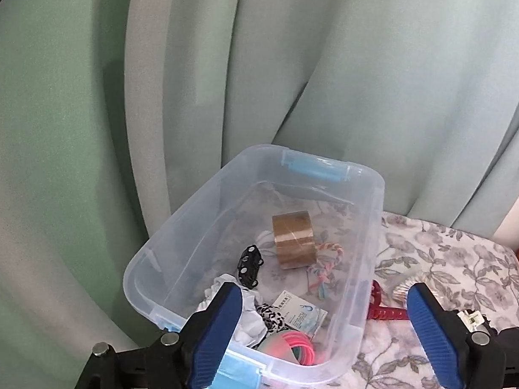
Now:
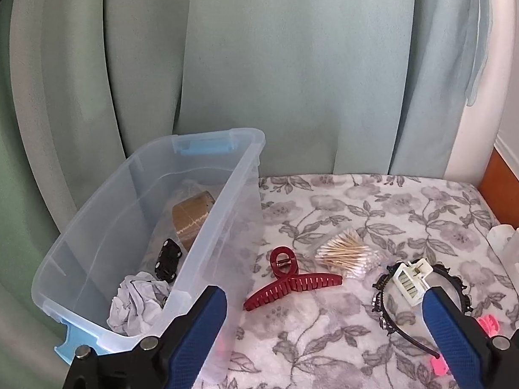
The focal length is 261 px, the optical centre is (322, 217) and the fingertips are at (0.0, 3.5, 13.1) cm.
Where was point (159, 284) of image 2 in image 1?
[256, 295]
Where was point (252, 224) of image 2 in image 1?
[341, 251]
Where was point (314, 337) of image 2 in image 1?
[386, 360]
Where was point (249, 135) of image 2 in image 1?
[369, 175]
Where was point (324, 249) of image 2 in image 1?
[402, 287]
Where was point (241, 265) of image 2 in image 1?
[327, 287]
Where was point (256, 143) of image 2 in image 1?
[379, 188]
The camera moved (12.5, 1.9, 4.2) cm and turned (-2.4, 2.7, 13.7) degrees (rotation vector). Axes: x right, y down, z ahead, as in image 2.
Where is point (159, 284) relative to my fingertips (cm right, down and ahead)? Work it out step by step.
Same point in image 1: (256, 295)
Lens distortion: too large to triangulate
Depth ~ 26.8 cm
Right of the camera ~ -20.0 cm
Down from the camera ~ 8.3 cm
Offset = (right, down, depth) - fingertips = (-20.0, 8.3, 26.8) - (0.0, 3.5, 13.1) = (-20.0, 4.8, 13.7) cm
Between the fingers? no
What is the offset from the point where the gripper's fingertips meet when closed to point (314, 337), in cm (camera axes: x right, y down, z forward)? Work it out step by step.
Same point in image 1: (386, 360)
Lens distortion: too large to triangulate
Depth ~ 28.0 cm
Right of the camera ~ -1.0 cm
Down from the camera ~ 13.9 cm
Offset = (right, down, depth) - fingertips = (-1.0, 13.9, 28.0) - (0.0, 3.5, 13.1) = (-1.0, 10.4, 14.9) cm
Between the fingers? no
